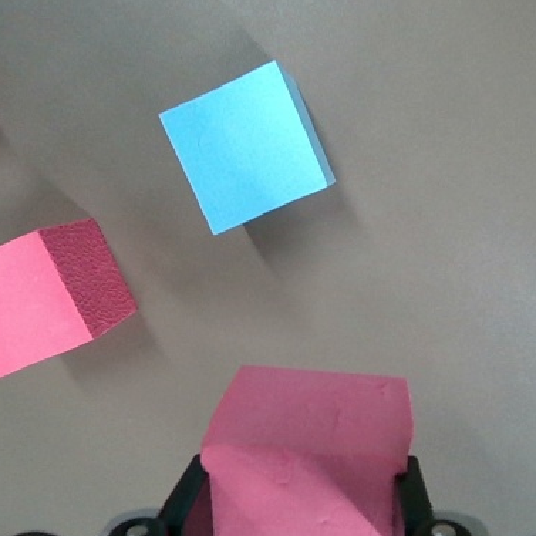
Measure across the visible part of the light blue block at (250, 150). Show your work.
Real size ~ 5.8 cm
Edges: (220, 87), (277, 208)
Size in the image = sqrt((277 - 220)**2 + (208 - 87)**2) = 134 px
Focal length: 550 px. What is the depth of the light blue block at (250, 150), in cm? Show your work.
Depth = focal length * real size / size in the image = 550 * 5.8 / 134 = 23.8 cm
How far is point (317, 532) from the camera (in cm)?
14.1
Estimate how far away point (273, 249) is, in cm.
32.1
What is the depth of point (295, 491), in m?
0.139
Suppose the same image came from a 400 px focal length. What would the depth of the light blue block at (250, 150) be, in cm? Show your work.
Depth = focal length * real size / size in the image = 400 * 5.8 / 134 = 17.3 cm
